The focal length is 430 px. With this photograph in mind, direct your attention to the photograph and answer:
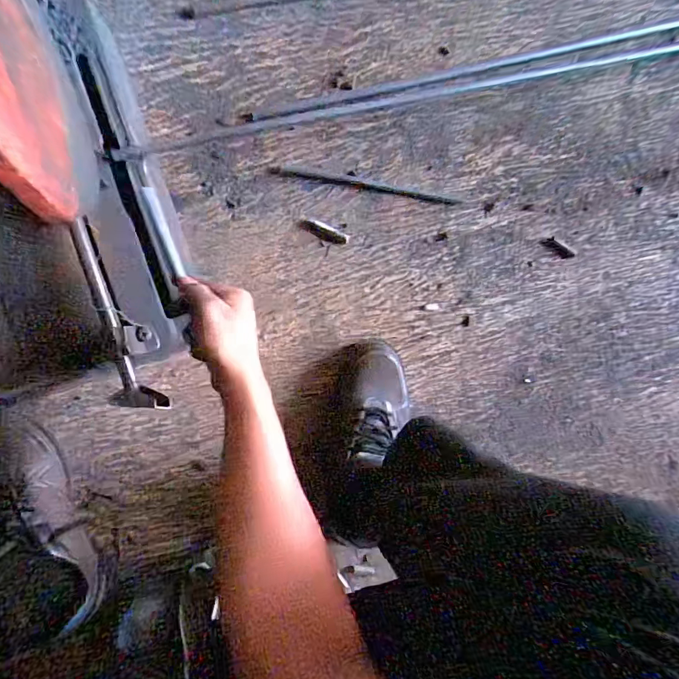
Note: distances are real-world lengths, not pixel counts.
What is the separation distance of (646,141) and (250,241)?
68.5cm

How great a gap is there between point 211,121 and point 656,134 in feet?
2.40

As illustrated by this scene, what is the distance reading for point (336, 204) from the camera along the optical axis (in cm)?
63.1

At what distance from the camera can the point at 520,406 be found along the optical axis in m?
0.68

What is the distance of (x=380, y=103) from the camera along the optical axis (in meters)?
0.64

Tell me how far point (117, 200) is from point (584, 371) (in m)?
0.73

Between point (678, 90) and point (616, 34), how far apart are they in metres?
0.15

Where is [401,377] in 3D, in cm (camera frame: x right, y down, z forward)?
(8.7, 5.4, 60.1)

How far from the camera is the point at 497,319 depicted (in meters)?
0.68

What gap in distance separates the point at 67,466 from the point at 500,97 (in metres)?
0.82

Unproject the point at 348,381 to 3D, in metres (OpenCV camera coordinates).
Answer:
(0.013, 0.057, 0.579)

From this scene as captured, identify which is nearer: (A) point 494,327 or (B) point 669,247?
(A) point 494,327

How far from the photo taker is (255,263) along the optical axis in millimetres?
608

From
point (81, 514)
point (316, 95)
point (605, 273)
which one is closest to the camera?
point (81, 514)

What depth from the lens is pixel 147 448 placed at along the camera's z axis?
587 millimetres

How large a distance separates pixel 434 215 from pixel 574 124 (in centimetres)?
29.1

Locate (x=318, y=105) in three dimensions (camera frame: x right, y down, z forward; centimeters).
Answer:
(-3.1, -34.6, 63.0)

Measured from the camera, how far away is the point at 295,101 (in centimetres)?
62.2

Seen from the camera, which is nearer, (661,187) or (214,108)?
(214,108)

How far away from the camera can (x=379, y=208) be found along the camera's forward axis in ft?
2.10

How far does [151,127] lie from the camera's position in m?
0.58

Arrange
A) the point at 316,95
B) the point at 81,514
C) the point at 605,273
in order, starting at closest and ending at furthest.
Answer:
the point at 81,514 → the point at 316,95 → the point at 605,273
